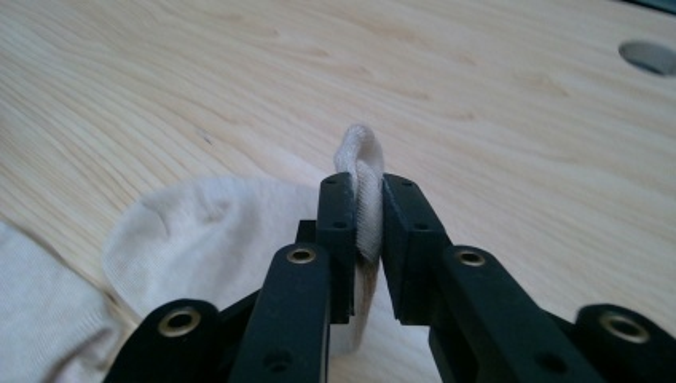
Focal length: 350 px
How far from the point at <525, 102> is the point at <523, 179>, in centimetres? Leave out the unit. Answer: 7.1
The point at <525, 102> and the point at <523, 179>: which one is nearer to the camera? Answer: point at <523, 179>
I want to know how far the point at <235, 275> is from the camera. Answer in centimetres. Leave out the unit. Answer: 15.8
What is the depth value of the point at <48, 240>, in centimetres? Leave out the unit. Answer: 16.7
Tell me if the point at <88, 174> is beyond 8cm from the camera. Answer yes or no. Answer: Yes.
